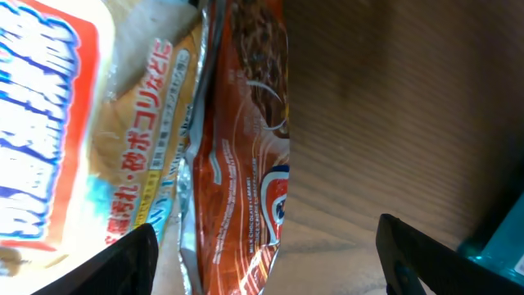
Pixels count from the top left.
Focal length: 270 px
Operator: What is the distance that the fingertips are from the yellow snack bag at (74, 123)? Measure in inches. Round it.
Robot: I'd put it at 3in.
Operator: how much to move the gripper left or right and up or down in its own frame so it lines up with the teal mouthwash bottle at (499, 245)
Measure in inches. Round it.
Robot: Move the gripper 7in right and 3in down.
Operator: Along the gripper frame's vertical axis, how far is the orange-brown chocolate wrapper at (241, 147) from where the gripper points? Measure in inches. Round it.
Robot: It's 1in up.
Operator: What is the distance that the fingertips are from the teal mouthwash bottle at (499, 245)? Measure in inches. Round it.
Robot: I'd put it at 8in.
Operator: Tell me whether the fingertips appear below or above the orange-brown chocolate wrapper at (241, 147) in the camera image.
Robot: In the camera image, the fingertips are below the orange-brown chocolate wrapper at (241, 147).
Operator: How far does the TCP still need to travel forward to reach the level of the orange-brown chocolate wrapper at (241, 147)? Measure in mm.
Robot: Around 22mm to go.
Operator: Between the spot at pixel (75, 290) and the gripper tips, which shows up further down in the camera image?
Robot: The spot at pixel (75, 290) is further down in the camera image.
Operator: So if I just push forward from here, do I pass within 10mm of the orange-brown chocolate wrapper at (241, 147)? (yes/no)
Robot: no
